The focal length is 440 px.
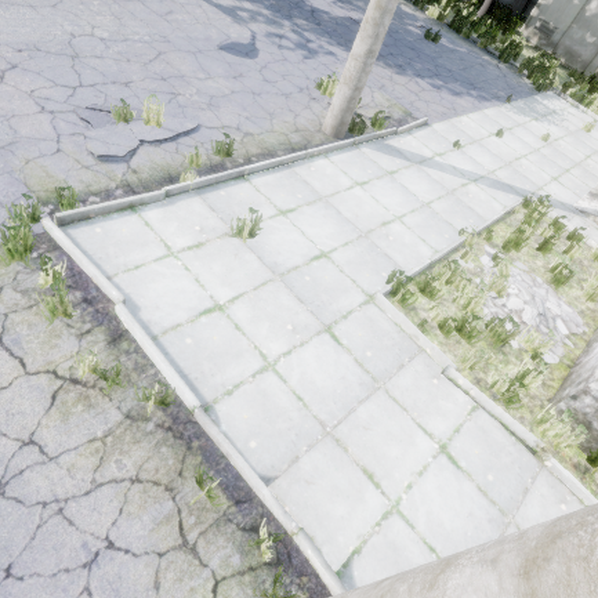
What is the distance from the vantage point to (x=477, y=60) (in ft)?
52.9

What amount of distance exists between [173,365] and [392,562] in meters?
2.96

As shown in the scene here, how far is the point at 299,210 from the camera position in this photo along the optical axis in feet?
23.8

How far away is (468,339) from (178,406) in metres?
4.16

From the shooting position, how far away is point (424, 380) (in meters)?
5.76

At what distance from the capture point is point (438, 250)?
7717 millimetres

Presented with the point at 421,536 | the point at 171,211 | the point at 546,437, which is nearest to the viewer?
the point at 421,536

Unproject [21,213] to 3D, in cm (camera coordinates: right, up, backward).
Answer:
(-332, 103, -534)

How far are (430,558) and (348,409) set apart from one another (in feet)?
5.45

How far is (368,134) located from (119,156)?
5.17 m

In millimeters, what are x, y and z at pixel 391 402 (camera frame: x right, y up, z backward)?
(1136, -1265, -5388)

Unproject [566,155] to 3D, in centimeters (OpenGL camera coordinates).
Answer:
(778, 416, -1267)

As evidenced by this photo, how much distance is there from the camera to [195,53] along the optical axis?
9.68 m

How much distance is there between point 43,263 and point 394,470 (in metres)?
4.46

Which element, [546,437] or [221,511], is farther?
[546,437]

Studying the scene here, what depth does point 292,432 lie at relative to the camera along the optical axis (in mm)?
4758

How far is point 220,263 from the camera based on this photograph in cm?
600

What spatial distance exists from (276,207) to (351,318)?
2.29 metres

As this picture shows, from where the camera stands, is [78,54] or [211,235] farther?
[78,54]

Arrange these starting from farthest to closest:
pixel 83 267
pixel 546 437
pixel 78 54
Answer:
pixel 78 54 → pixel 546 437 → pixel 83 267

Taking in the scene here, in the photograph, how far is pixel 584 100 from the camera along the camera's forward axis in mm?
16274

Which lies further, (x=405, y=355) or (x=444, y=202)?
(x=444, y=202)

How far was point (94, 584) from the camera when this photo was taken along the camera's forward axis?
137 inches
